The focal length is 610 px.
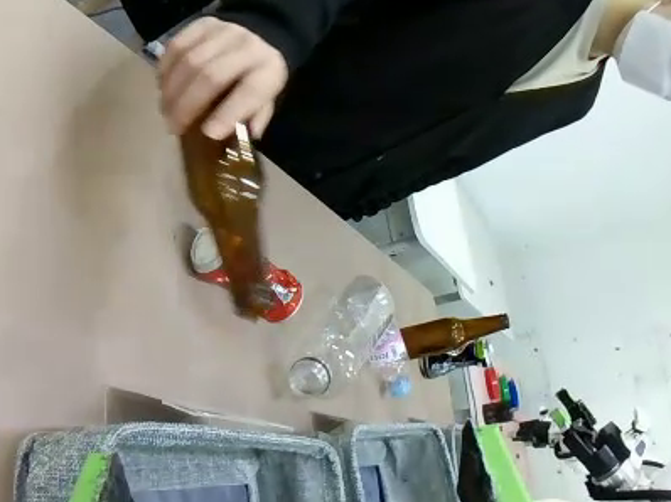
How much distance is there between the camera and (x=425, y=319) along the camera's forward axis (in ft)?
3.99

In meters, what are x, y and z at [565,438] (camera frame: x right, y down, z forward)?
(0.415, 0.325, 1.003)

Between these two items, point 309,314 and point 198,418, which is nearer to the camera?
point 198,418

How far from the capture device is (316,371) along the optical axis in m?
0.58

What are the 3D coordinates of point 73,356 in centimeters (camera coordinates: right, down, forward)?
(-17.3, 6.9, 37.6)

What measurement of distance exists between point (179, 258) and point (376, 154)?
460 mm

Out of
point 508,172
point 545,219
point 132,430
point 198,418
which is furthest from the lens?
point 545,219

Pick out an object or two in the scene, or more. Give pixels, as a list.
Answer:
- red can (273, 293)

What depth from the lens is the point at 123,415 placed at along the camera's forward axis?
40.1 cm

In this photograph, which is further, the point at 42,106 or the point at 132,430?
the point at 42,106

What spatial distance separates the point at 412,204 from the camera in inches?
56.86

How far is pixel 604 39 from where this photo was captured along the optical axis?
30.32 inches

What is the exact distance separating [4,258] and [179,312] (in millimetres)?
179

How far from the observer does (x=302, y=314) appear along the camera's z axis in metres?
0.71

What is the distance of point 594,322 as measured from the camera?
3.36m

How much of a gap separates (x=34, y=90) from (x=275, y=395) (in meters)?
0.37

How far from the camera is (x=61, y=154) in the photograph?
1.363 ft

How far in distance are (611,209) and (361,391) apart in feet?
10.00
